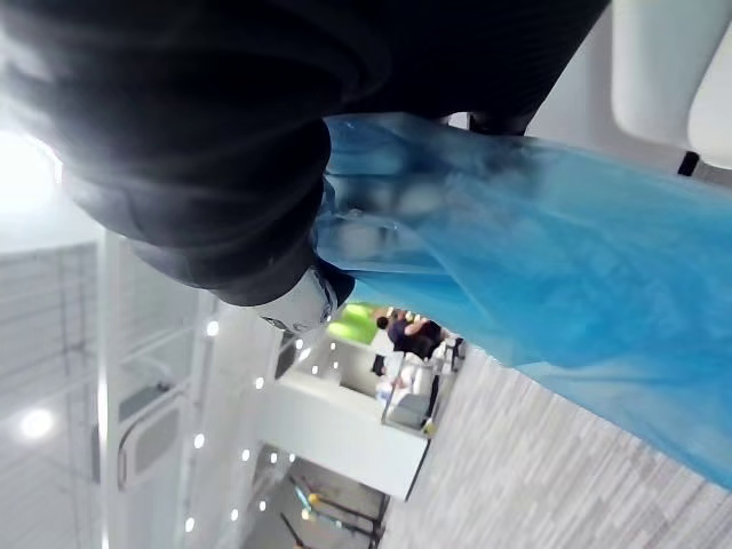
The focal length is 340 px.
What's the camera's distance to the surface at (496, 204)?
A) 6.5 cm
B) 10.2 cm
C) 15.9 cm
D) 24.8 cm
B
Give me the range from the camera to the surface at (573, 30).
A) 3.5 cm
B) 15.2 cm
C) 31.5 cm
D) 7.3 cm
D
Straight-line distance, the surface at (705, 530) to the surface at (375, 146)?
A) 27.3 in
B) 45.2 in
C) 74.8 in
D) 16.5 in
B
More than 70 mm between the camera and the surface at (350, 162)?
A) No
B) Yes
B
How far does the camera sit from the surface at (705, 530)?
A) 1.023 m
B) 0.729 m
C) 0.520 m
B
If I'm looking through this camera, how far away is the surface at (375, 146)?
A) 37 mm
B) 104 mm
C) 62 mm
B
